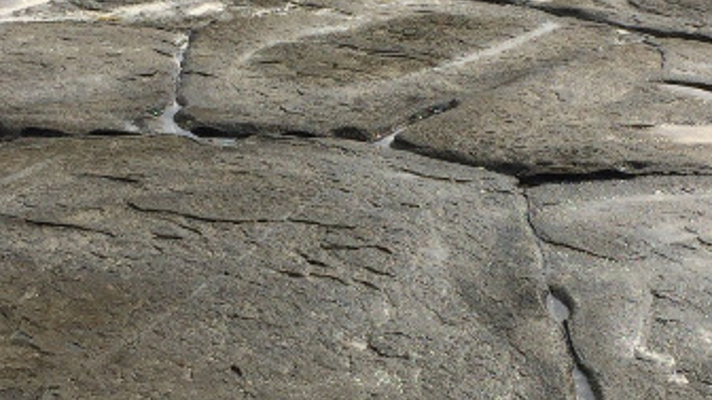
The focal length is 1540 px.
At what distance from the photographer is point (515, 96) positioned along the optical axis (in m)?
3.88

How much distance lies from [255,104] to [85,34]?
829 millimetres

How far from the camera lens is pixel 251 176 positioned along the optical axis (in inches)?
131

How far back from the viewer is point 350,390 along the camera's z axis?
2.45m

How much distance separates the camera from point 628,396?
2.46 meters

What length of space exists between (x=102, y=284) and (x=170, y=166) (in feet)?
2.05

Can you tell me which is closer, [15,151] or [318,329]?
[318,329]

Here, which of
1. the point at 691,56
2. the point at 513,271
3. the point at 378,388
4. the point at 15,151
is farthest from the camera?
the point at 691,56

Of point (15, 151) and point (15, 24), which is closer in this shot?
point (15, 151)

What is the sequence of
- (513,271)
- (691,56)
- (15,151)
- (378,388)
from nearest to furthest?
(378,388) < (513,271) < (15,151) < (691,56)

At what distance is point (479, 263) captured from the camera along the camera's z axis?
9.64 ft

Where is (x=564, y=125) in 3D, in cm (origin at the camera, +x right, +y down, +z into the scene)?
(50, -18, 366)

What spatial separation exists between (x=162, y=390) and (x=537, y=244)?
0.92 meters

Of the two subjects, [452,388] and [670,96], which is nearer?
[452,388]

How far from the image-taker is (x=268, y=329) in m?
2.64

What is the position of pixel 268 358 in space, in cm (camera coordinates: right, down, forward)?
(-15, 26, 255)

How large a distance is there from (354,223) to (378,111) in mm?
726

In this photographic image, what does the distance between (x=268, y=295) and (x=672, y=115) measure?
1413mm

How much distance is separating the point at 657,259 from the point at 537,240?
242 millimetres

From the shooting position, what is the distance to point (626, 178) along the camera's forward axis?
11.1 ft

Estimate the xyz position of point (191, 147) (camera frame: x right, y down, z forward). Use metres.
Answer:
(-0.38, -0.12, 3.52)

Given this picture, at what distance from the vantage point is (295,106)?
3.79 m

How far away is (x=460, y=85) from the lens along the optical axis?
3971 millimetres
